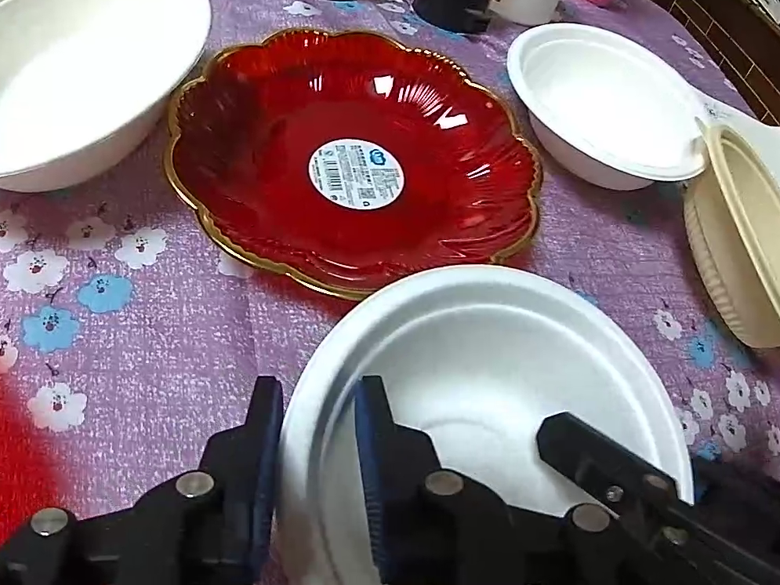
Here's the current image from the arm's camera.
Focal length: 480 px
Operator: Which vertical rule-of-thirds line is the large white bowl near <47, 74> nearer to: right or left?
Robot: left
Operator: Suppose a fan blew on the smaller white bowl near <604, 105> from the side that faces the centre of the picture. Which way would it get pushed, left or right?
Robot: right
